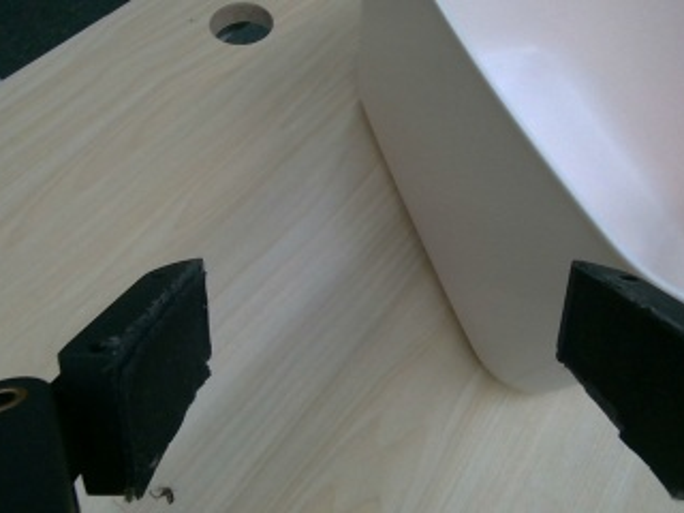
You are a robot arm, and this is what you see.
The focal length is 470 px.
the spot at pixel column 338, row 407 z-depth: 0.242 m
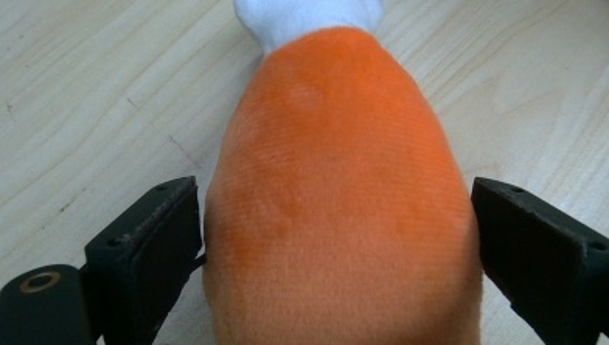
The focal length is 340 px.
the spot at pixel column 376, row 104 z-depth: 0.083 m
